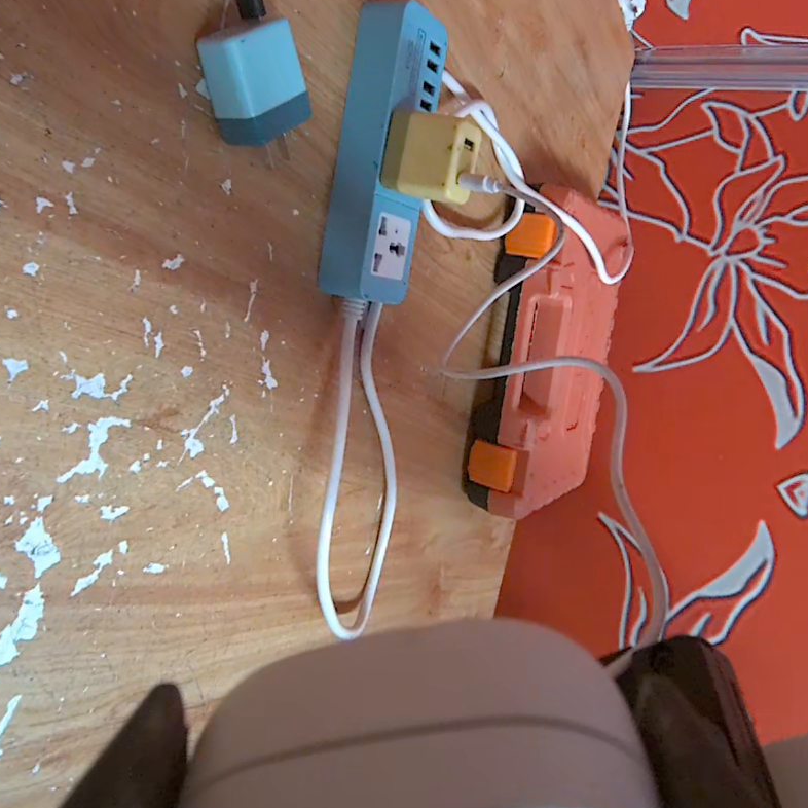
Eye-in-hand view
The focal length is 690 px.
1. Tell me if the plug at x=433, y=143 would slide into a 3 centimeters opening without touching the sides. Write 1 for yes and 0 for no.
0
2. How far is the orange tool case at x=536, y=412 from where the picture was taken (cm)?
About 59.8 centimeters
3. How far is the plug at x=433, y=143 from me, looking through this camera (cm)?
About 36.7 centimeters
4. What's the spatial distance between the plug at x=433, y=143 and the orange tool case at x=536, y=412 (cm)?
About 29.8 centimeters
